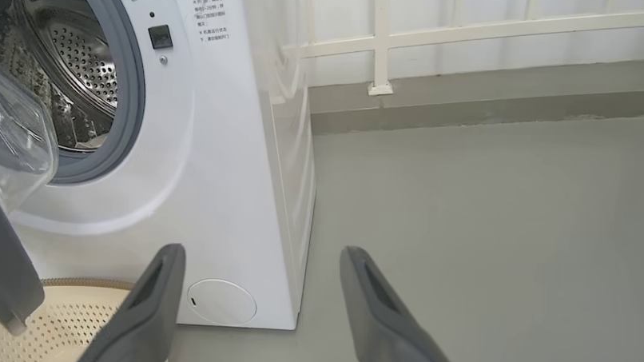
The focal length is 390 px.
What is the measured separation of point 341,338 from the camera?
0.568m

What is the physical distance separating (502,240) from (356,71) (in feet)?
2.010

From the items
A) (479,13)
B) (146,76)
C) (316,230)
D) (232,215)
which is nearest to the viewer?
(146,76)

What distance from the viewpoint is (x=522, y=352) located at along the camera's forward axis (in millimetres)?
542

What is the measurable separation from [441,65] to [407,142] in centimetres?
27.9

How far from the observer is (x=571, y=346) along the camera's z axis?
1.795 ft

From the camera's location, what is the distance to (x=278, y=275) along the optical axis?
0.502m

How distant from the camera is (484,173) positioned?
0.919 meters

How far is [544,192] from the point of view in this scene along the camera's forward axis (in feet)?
2.760

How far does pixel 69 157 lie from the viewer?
473 millimetres

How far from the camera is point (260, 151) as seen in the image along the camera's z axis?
1.337 feet

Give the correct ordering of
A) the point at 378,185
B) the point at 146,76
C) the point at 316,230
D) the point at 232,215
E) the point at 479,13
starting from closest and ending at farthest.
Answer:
the point at 146,76, the point at 232,215, the point at 316,230, the point at 378,185, the point at 479,13

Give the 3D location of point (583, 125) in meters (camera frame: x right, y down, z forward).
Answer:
(0.617, -0.131, 1.054)

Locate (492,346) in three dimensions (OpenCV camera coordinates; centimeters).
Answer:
(21.9, 21.6, 55.1)

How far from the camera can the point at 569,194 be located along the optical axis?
2.709 ft

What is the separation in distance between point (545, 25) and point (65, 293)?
3.924 feet

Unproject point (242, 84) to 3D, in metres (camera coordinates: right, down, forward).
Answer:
(-0.076, -0.093, 0.371)

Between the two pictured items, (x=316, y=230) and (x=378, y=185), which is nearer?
(x=316, y=230)

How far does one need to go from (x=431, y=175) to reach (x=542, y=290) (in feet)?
1.155

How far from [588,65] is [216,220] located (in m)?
1.150

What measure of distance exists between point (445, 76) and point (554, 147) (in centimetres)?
35.3

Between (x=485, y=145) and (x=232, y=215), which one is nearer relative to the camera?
(x=232, y=215)
